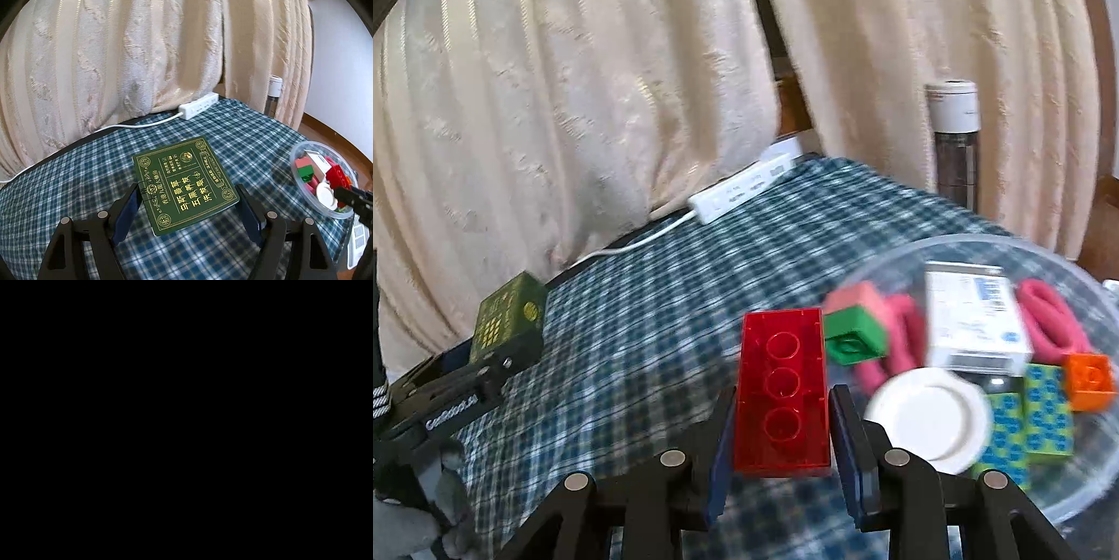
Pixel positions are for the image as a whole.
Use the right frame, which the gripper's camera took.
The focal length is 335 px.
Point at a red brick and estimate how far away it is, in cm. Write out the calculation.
Pixel: (784, 393)
Edge pixels: (737, 395), (828, 391)
Apparent size = √((828 − 737)² + (395 − 391)²) = 91 px
True size ≈ 3.3 cm
Depth = focal length × true size ÷ apparent size = 335 × 3.3 ÷ 91 = 12.1 cm
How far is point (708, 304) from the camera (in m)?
0.326
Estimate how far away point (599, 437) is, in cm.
23.6
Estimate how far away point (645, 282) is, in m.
0.407
